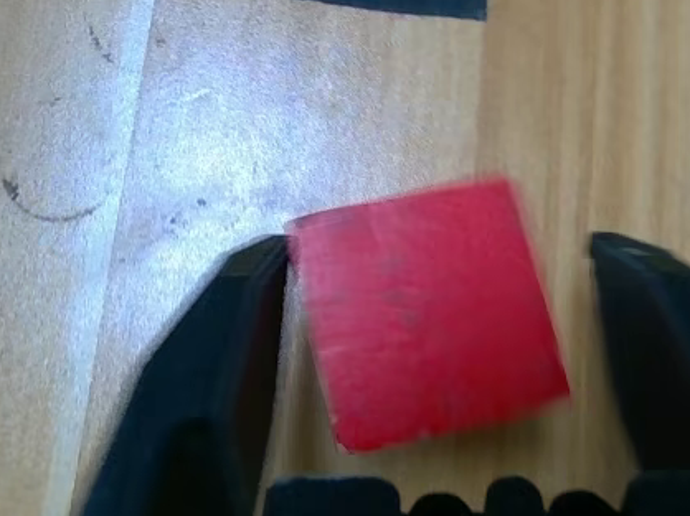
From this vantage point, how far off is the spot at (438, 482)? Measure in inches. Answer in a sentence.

The depth is 5.3 inches.

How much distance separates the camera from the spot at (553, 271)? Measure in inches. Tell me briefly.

Estimated at 5.6 inches.

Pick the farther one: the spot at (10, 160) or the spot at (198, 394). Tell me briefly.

The spot at (10, 160), by depth.

